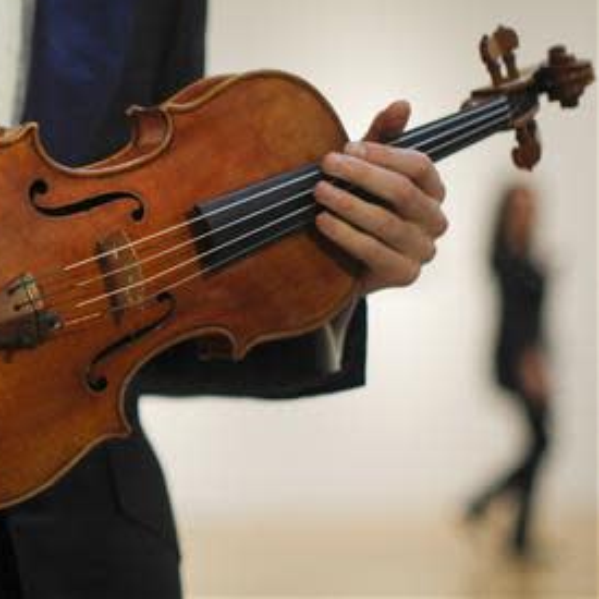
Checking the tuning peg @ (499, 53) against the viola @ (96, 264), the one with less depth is the viola.
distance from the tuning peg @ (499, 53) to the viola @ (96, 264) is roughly 58 cm
